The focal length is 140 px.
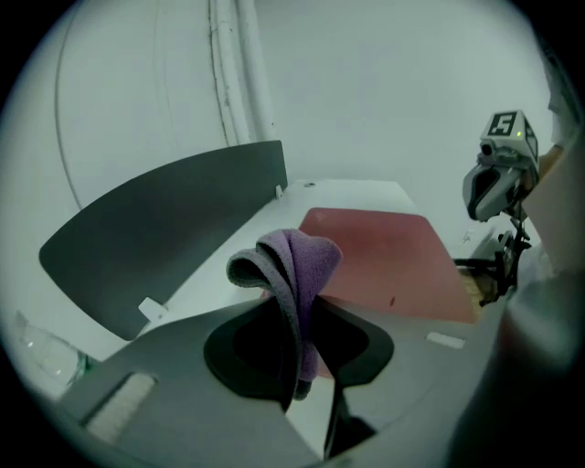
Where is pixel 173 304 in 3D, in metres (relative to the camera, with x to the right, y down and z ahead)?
(-0.269, 0.162, 0.228)

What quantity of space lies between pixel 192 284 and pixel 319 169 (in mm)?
829

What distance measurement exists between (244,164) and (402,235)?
1.662ft

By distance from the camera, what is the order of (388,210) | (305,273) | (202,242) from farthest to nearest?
1. (388,210)
2. (202,242)
3. (305,273)

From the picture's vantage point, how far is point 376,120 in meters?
0.537

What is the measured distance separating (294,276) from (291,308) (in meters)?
0.022

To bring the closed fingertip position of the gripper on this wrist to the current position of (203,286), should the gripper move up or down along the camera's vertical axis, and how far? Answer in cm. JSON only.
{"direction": "down", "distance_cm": 6.9}

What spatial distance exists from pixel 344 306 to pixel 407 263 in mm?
267

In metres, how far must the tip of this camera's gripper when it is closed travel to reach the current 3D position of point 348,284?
0.159

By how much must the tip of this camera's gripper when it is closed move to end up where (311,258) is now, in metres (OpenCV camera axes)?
(0.005, -0.034, -0.006)

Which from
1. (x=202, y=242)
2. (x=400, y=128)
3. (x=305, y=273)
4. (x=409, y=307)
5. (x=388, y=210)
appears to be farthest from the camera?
(x=400, y=128)

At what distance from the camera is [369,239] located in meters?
0.319

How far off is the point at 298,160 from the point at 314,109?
1.017 ft

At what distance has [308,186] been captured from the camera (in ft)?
2.399

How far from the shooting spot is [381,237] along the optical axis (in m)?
0.319

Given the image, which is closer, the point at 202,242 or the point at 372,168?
the point at 202,242

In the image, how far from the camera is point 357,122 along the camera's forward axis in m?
0.575

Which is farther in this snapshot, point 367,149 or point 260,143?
point 367,149

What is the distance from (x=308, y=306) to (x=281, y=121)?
91.5 cm

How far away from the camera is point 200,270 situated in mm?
310

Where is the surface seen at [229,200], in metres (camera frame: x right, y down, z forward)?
(-0.188, -0.094, 0.380)

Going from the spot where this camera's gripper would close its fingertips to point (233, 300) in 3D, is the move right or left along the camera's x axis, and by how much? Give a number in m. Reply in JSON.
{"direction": "left", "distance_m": 0.124}

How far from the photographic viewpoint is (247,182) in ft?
1.419

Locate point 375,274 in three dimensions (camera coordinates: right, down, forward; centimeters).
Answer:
(15.7, 8.2, 23.8)

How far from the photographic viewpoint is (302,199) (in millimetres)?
585

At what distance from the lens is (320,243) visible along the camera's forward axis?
0.112 m

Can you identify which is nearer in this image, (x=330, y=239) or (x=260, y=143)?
(x=330, y=239)
